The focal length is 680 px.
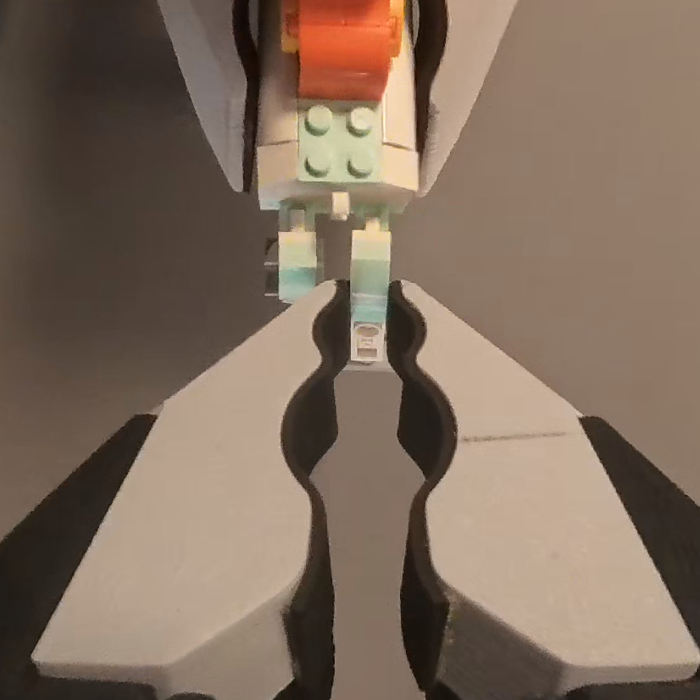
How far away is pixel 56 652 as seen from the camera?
0.219 ft

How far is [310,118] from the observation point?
0.424ft

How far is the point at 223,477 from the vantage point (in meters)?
0.086

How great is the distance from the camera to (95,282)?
0.239 meters

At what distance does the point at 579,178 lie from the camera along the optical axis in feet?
0.747

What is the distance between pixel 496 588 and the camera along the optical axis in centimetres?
7.1

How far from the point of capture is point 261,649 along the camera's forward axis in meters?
0.069
